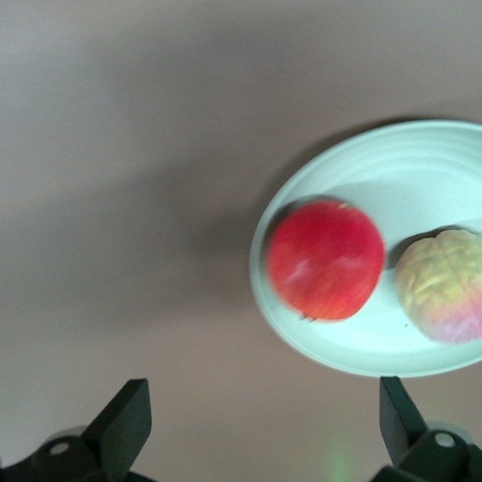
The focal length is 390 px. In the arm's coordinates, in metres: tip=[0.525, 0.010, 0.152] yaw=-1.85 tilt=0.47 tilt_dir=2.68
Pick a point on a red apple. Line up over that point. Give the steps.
Red apple: at (324, 256)
Going straight down, the gripper lands at: (283, 265)
Gap right in the picture ~ 0.025 m
Gap up in the picture ~ 0.012 m
Picture right, in the arm's axes = (cos(yaw), sin(yaw)) = (cos(-1.85), sin(-1.85)) = (-0.276, -0.961)
Picture up, in the arm's axes = (-sin(yaw), cos(yaw)) = (0.961, -0.276)
Move = gap right * picture right + gap up * picture up = 0.025 * (-0.276, -0.961) + 0.012 * (0.961, -0.276) = (0.005, -0.027) m
Goal = tip + move = (0.525, 0.010) + (0.005, -0.027) = (0.530, -0.017) m
Length of the move = sqrt(0.005**2 + (-0.027)**2) = 0.027 m
Lined up to begin with (within 0.02 m)? 0.027 >= 0.02, so no
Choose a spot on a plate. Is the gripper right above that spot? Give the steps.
Plate: at (421, 176)
Going straight down, the gripper lands at: (283, 265)
Gap right in the picture ~ 0.088 m
Gap up in the picture ~ 0.035 m
Picture right, in the arm's axes = (cos(yaw), sin(yaw)) = (cos(-1.85), sin(-1.85)) = (-0.276, -0.961)
Picture up, in the arm's axes = (-sin(yaw), cos(yaw)) = (0.961, -0.276)
Move = gap right * picture right + gap up * picture up = 0.088 * (-0.276, -0.961) + 0.035 * (0.961, -0.276) = (0.009, -0.094) m
Goal = tip + move = (0.525, 0.010) + (0.009, -0.094) = (0.534, -0.084) m
Length of the move = sqrt(0.009**2 + (-0.094)**2) = 0.094 m
Lined up (within 0.02 m)? 0.094 >= 0.02, so no
